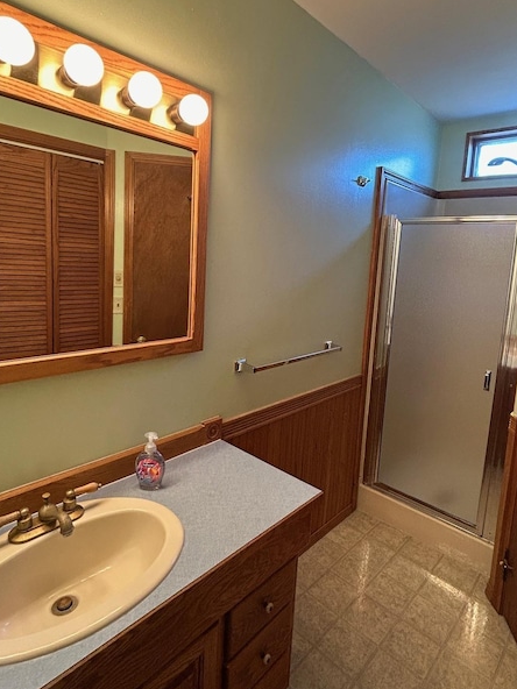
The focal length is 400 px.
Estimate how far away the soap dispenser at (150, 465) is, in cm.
120.8
